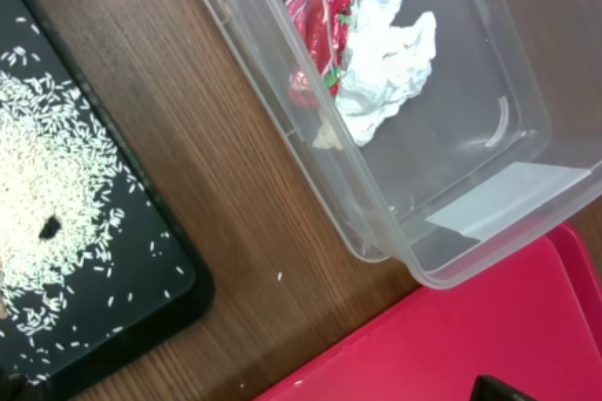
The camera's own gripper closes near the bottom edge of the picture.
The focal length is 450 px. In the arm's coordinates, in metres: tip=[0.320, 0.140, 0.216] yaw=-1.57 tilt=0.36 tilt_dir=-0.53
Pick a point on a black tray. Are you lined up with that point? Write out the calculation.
Black tray: pixel (164, 269)
Spot straight below the gripper: (194, 244)
Gap right in the picture ≈ -0.021 m
Gap up in the picture ≈ -0.018 m
Picture right, in the arm's axes = (cos(yaw), sin(yaw)) = (cos(-1.57), sin(-1.57)) = (0.001, -1.000)
Picture up, in the arm's axes = (-sin(yaw), cos(yaw)) = (1.000, 0.001)
Move = gap right · picture right + gap up · picture up = -0.021 · (0.001, -1.000) + (-0.018) · (1.000, 0.001) = (-0.018, 0.021) m
Goal = tip + move = (0.320, 0.140) + (-0.018, 0.021) = (0.302, 0.161) m
Length of the move = √((-0.018)² + 0.021²) = 0.028 m
Lined up (within 0.02 m)? 0.028 ≥ 0.02, so no
